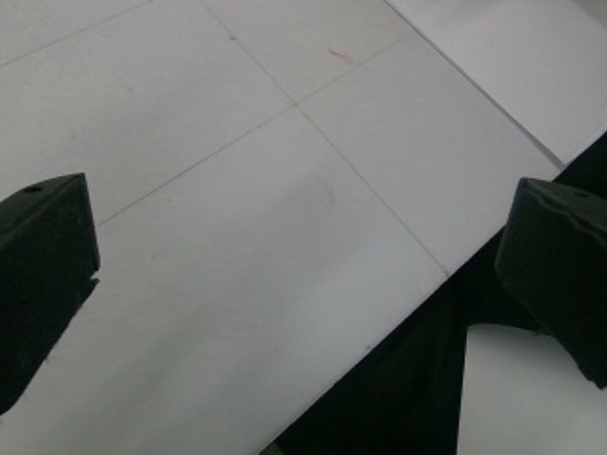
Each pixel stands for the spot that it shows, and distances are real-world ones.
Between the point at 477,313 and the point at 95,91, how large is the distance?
0.643ft

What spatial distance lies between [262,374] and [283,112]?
0.12 meters

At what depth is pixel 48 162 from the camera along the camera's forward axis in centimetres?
16.5

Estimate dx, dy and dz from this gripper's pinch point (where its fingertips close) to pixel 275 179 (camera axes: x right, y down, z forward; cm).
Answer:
(-0.8, -1.7, 7.7)

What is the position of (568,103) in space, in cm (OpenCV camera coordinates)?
(14.5, -6.8, 23.7)

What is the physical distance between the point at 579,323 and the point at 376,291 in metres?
0.11

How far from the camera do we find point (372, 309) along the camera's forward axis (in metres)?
0.17

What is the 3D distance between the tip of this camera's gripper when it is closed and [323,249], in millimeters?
73

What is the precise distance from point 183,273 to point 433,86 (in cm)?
16.2

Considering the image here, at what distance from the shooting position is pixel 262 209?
178 mm

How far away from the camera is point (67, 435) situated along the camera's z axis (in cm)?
13.3

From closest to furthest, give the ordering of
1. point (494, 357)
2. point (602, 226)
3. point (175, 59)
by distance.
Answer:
point (602, 226), point (494, 357), point (175, 59)

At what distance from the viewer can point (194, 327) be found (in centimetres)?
15.5

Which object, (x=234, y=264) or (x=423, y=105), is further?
(x=423, y=105)

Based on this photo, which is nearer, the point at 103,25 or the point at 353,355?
the point at 353,355

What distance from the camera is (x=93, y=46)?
190 millimetres

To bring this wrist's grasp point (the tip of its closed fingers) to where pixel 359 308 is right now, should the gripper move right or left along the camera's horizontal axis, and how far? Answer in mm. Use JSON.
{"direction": "right", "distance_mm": 27}

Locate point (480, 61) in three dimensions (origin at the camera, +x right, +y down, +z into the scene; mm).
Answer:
(98, -92, 236)

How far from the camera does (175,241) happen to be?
0.542ft

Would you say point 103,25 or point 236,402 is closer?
point 236,402

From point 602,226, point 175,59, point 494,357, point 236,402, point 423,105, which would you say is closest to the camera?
point 602,226

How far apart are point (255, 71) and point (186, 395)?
0.497 feet

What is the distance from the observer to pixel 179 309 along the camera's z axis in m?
0.16

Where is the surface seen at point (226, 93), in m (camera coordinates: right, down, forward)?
(-0.037, -0.064, 0.196)

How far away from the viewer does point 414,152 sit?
0.676 ft

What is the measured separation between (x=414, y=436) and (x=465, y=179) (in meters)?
0.12

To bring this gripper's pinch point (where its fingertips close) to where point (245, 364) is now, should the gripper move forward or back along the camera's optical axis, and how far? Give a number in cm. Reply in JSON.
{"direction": "forward", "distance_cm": 4.7}
